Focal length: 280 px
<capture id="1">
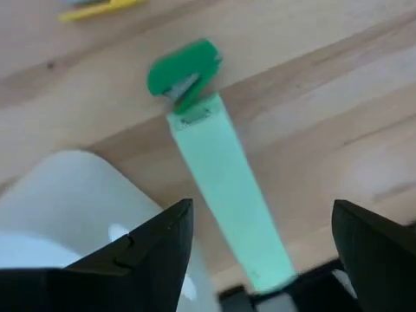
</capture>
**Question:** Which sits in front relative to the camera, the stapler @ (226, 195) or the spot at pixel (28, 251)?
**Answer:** The spot at pixel (28, 251) is closer.

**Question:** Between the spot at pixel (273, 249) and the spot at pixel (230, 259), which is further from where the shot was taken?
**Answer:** The spot at pixel (230, 259) sits farther back.

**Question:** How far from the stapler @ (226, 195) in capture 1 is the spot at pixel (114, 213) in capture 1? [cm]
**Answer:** They're about 5.5 centimetres apart.

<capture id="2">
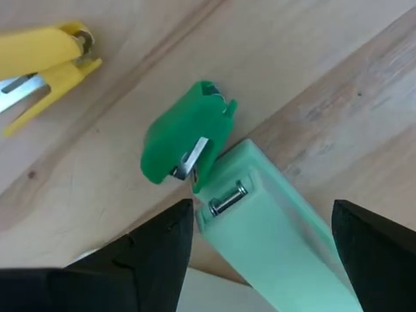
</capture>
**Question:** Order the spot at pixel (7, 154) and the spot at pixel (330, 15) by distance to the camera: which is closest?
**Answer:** The spot at pixel (330, 15) is nearer the lens.

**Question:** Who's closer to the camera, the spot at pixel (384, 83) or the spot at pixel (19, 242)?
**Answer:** The nearer one is the spot at pixel (384, 83).

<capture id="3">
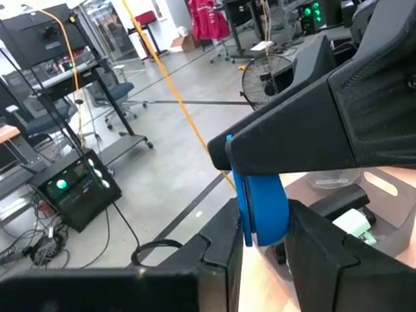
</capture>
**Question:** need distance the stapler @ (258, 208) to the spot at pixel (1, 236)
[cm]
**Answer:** Best guess: 310.3 centimetres.

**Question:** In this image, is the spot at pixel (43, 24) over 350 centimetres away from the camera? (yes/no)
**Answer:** No

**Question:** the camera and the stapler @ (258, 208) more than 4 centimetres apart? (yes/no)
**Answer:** Yes

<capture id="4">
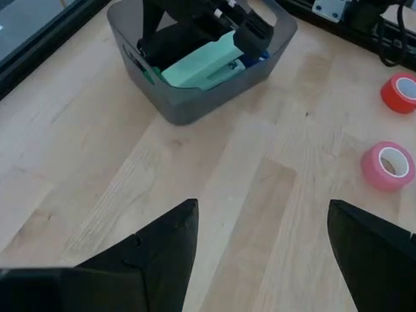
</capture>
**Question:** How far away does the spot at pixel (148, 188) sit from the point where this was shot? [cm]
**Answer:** About 31.3 centimetres.

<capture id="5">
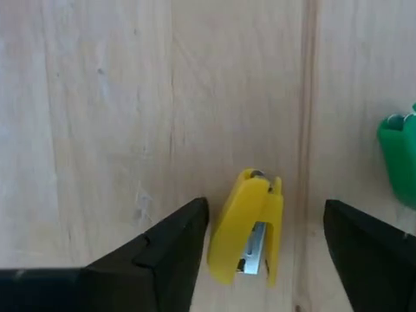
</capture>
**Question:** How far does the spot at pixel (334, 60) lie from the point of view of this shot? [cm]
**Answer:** 9.4 centimetres or so.

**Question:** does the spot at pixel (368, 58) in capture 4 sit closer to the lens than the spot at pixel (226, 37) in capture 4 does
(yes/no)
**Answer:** No

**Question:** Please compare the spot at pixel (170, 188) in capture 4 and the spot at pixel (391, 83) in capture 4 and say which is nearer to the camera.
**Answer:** The spot at pixel (170, 188) in capture 4 is the nearer one.

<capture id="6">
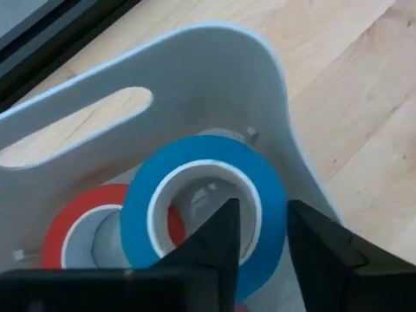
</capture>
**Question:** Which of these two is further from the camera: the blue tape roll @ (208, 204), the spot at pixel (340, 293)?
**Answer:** The blue tape roll @ (208, 204) is the more distant one.

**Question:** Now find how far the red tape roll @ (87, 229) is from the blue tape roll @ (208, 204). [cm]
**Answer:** I'd say 6.0 centimetres.

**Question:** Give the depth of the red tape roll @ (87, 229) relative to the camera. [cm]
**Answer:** Estimated at 14.1 centimetres.

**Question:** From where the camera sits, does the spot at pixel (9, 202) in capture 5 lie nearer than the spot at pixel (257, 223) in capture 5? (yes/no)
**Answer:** No

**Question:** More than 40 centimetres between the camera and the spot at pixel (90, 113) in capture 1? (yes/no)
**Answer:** No

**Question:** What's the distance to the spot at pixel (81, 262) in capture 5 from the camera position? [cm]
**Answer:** 11.9 centimetres or so.

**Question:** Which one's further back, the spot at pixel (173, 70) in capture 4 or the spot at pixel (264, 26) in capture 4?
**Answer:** The spot at pixel (173, 70) in capture 4, by depth.

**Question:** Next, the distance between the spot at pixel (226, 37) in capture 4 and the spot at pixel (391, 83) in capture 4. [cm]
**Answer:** ~26.4 centimetres

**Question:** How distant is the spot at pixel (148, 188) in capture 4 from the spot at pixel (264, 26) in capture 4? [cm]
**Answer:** Best guess: 20.4 centimetres.

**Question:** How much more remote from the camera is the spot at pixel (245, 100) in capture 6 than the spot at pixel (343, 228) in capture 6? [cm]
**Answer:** The gap is 3.8 centimetres.

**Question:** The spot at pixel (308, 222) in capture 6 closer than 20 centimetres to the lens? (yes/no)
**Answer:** Yes

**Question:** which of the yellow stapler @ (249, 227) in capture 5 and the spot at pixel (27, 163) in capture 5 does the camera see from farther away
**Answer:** Looks like the spot at pixel (27, 163) in capture 5.

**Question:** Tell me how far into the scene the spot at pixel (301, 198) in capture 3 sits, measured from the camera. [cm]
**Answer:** Its depth is about 46.9 centimetres.

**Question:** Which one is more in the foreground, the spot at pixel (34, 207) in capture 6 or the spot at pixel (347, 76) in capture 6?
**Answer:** The spot at pixel (34, 207) in capture 6, it seems.

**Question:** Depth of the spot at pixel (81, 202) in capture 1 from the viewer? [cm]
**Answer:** Looks like 13.1 centimetres.

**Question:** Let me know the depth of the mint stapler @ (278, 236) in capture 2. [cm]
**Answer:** The camera is 9.3 centimetres from the mint stapler @ (278, 236) in capture 2.

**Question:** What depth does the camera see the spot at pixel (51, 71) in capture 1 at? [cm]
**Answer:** The camera is 14.9 centimetres from the spot at pixel (51, 71) in capture 1.

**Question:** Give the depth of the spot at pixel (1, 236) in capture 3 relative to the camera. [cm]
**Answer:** Approximately 255.0 centimetres.

